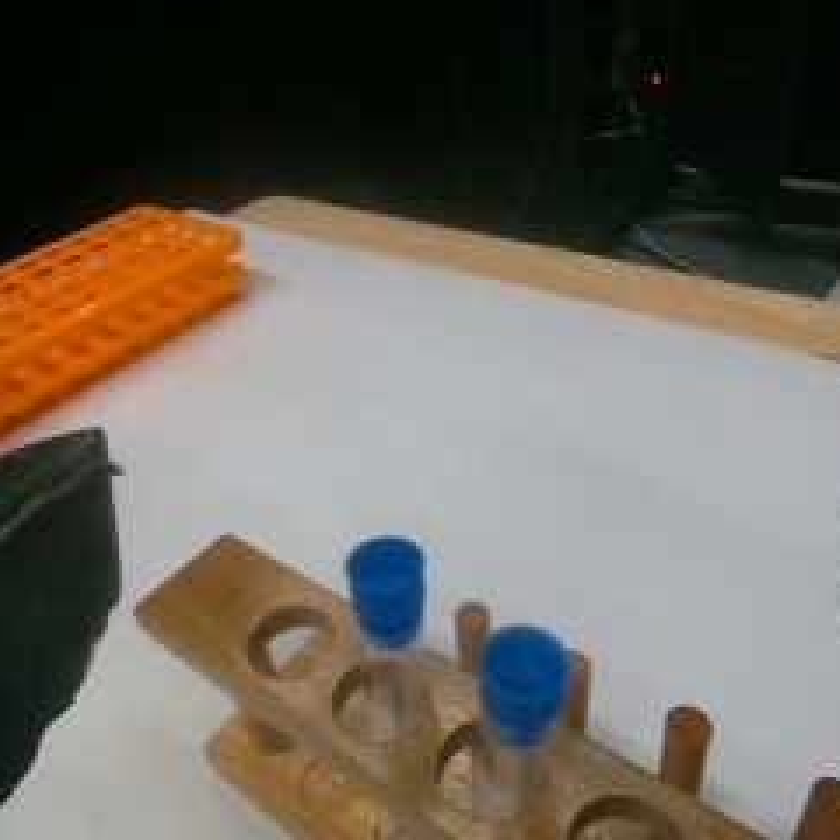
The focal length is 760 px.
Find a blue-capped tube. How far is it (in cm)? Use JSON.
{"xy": [523, 656], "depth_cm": 13.8}
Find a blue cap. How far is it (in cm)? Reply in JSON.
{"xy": [383, 565], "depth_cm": 15.5}
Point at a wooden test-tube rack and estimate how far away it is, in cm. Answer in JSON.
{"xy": [225, 600], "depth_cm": 20.4}
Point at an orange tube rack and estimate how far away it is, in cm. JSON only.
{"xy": [29, 330], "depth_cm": 44.3}
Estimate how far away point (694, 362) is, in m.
0.41
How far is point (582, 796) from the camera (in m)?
0.15
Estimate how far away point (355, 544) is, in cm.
33.5
